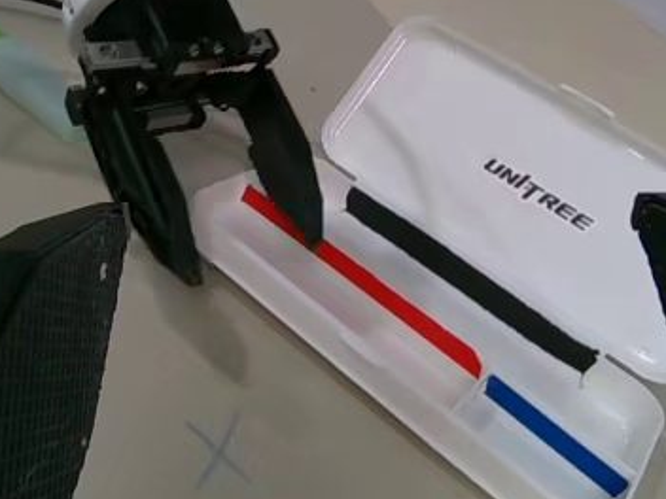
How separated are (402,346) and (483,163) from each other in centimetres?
8.6

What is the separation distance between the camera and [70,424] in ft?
0.270

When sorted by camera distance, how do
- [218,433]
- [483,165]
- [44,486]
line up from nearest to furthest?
[44,486] → [218,433] → [483,165]

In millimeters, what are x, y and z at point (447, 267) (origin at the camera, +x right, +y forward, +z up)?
(49, 322, -7)

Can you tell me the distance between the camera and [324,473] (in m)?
0.245

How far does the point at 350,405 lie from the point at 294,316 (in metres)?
0.040

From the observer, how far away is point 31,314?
2.81 inches

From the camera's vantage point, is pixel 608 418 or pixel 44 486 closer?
pixel 44 486

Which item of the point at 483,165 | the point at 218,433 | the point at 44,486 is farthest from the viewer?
the point at 483,165

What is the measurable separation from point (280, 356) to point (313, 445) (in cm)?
3.8

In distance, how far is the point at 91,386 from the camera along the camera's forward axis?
89 mm

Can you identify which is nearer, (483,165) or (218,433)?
(218,433)

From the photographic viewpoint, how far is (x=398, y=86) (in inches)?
13.00

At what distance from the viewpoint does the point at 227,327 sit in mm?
282

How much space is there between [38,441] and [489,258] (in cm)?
25.9

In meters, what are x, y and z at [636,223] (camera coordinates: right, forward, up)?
(0.043, 0.106, 0.004)

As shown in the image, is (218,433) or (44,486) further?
(218,433)

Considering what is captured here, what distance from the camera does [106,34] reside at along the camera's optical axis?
0.849 feet

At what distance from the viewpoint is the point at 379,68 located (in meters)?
0.333

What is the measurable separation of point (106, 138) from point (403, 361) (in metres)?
0.137

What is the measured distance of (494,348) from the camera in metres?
0.305

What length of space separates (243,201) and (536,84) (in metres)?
0.136

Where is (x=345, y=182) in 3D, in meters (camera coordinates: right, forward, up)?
(0.006, 0.365, 0.033)
